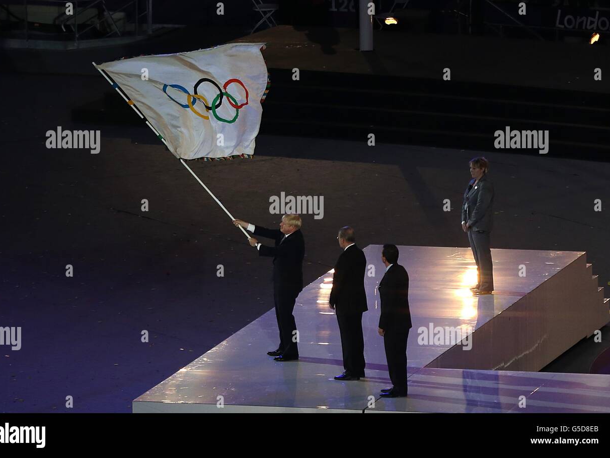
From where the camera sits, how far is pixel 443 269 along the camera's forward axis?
24741 millimetres

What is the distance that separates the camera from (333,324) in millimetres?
21611

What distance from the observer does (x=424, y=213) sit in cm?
3168

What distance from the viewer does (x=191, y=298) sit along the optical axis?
25.8 meters

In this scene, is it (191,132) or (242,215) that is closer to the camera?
(191,132)

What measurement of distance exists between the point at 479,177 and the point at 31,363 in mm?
4950

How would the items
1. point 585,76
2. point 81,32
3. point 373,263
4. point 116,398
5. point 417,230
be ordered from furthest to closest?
point 81,32 → point 585,76 → point 417,230 → point 373,263 → point 116,398

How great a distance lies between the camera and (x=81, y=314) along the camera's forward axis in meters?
24.7

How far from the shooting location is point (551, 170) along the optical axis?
1393 inches

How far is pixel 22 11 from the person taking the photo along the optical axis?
50911 millimetres

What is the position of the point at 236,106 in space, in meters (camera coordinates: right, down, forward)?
(-0.71, -1.26, 22.12)

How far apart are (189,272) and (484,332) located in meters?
7.25

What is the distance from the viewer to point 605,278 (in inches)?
1070

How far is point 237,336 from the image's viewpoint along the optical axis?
2098 cm

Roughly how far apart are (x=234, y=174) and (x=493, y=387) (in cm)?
1880

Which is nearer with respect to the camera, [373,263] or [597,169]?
[373,263]

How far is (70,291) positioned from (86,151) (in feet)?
42.4

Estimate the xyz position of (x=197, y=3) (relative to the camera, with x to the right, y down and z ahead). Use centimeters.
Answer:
(-280, -583, 5574)

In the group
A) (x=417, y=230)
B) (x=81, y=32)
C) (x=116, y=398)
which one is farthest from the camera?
(x=81, y=32)

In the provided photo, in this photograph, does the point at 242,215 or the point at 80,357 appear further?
the point at 242,215

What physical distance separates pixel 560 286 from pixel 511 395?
6.77 meters

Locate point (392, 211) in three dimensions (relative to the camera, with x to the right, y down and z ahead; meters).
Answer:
(1.30, -0.25, 31.94)

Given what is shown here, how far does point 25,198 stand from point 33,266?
5.86 metres
